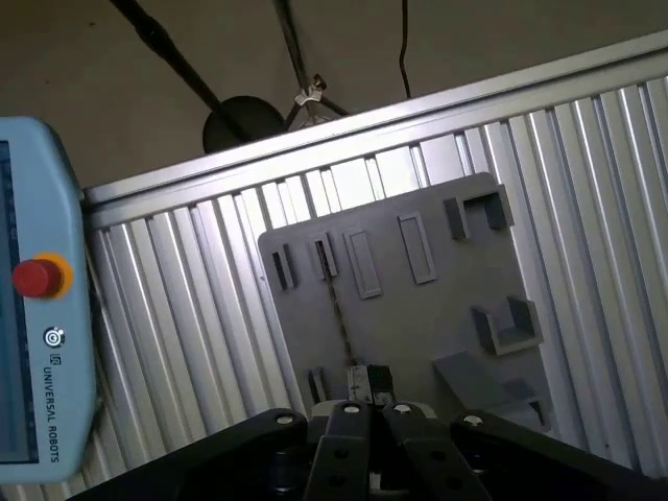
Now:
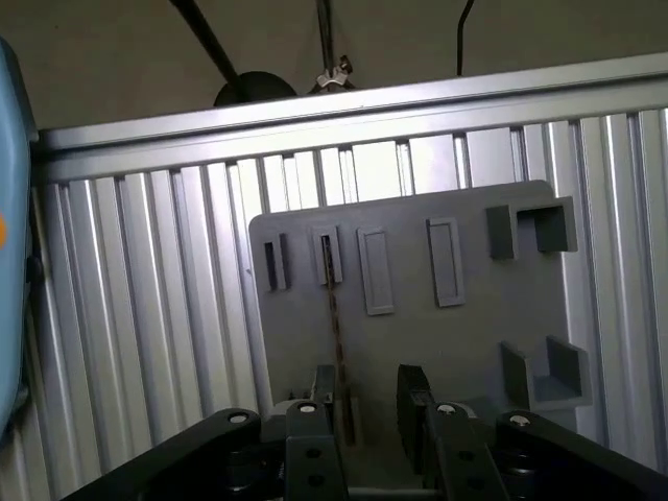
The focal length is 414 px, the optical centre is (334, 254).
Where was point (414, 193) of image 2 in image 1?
[385, 197]
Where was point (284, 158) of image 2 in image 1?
[277, 183]
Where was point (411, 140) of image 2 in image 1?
[377, 155]
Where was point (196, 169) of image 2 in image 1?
[209, 202]
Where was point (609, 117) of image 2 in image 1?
[531, 114]
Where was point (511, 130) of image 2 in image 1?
[456, 135]
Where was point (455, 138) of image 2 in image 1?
[412, 148]
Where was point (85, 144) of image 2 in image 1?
[117, 195]
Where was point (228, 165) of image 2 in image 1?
[233, 196]
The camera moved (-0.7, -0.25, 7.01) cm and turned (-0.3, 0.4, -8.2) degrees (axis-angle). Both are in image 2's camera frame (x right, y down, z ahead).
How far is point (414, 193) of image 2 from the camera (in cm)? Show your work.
In image 1: (385, 197)
Lens distortion: small
Without the rotation = (385, 197) rotated by (0.3, -0.4, 8.2) degrees = (390, 203)
Parallax in x = 390 - 414 = -24 px
Pixels from centre = 390 - 334 = 56 px
Depth = (focal length * move right - pixels from centre * move ahead) / parallax = (414 * (-0.7) - 56 * 7.01) / (-24) = (-289.8 - 392.56) / (-24) = -682.36 / (-24) = 28.4 cm
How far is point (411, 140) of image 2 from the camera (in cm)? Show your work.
In image 1: (377, 155)
Lens distortion: small
Without the rotation = (377, 155) rotated by (0.3, -0.4, 8.2) degrees = (388, 160)
Parallax in x = 388 - 411 = -23 px
Pixels from centre = 388 - 334 = 54 px
Depth = (focal length * move right - pixels from centre * move ahead) / parallax = (414 * (-0.7) - 54 * 7.01) / (-23) = (-289.8 - 378.54) / (-23) = -668.34 / (-23) = 29.1 cm
